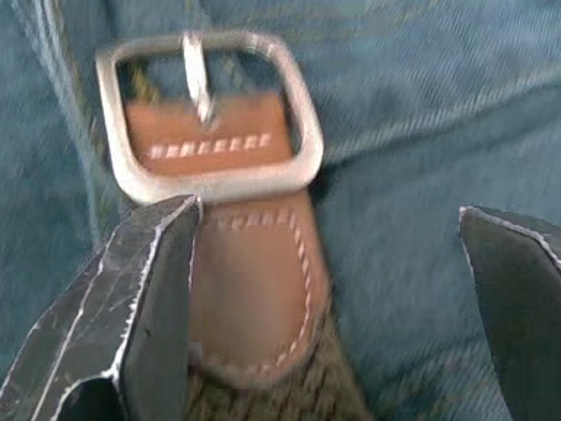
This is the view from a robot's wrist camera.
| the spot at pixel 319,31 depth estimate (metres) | 0.134 |
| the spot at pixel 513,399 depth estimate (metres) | 0.085 |
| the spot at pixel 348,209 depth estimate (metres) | 0.118 |
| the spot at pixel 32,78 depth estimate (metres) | 0.117 |
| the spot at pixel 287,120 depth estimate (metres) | 0.119 |
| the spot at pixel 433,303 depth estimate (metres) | 0.112 |
